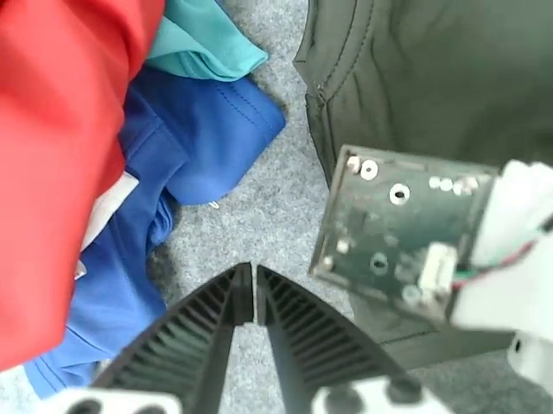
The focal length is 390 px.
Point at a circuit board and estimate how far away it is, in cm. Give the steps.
Position in the image: (403, 213)
Edge pixels: (327, 201), (471, 246)
Size in pixels = √((471 − 327)² + (246 − 201)²) = 151 px
Physical size ≈ 3.6 cm
Depth = focal length × physical size / size in pixels = 390 × 3.6 / 151 = 9.3 cm
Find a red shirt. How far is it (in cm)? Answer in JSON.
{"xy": [72, 53], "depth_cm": 10.6}
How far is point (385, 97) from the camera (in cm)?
20.1
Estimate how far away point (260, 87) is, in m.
0.211
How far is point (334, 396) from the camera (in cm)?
7.3
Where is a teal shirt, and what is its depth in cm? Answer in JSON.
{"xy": [200, 45], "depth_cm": 17.3}
